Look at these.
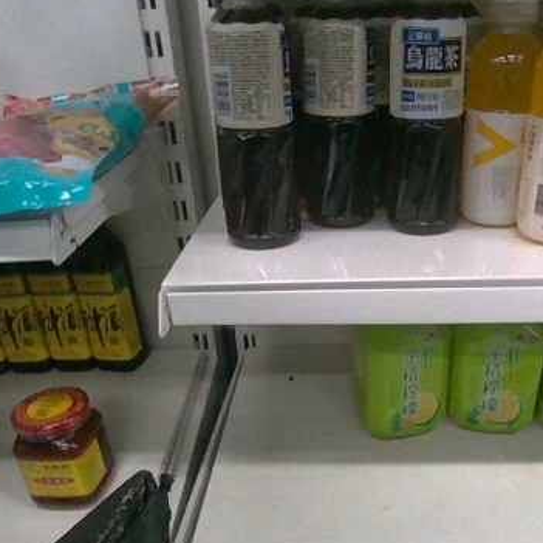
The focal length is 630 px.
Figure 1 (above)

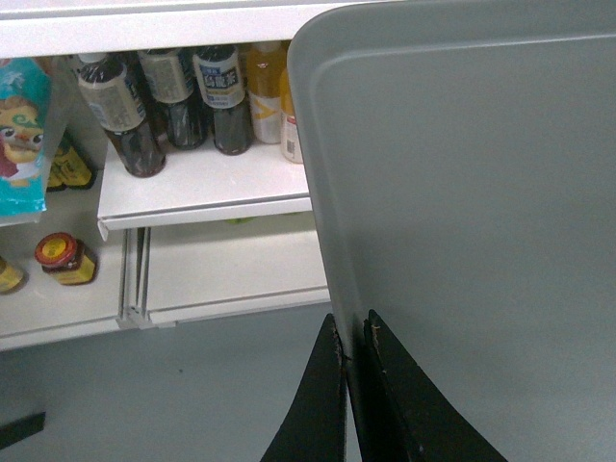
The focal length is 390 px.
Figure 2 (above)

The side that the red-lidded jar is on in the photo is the left.
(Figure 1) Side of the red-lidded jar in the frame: left.
